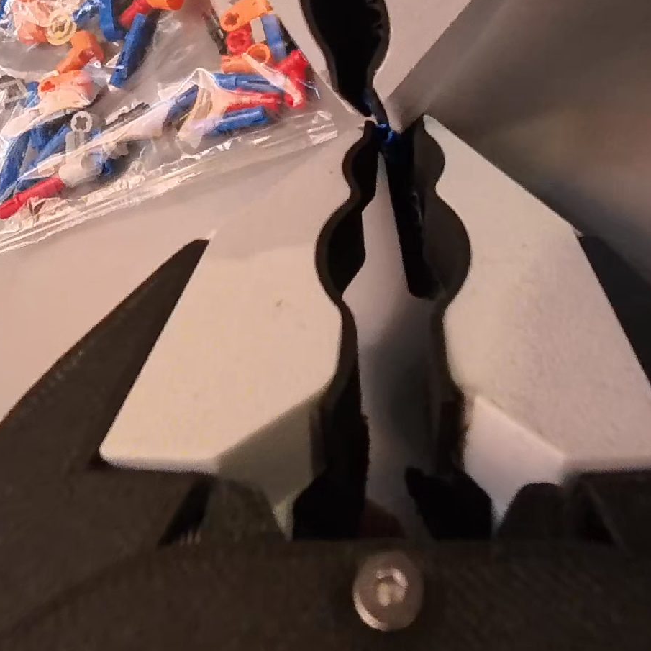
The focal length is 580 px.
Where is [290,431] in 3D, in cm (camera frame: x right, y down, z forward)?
(-0.3, 1.1, 7.3)

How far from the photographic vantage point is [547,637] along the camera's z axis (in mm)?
52

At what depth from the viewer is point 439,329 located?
8.0 centimetres

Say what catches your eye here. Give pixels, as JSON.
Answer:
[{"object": "blue pin", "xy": [387, 137]}]

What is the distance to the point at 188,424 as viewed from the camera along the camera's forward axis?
0.073 metres

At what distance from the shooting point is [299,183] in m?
0.106

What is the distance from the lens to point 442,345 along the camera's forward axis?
3.05 inches

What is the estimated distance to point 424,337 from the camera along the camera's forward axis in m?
0.144

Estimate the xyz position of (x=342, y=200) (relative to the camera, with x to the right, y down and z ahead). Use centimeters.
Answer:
(0.3, -2.3, 10.1)

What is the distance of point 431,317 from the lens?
14.3 centimetres

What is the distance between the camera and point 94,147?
170 mm
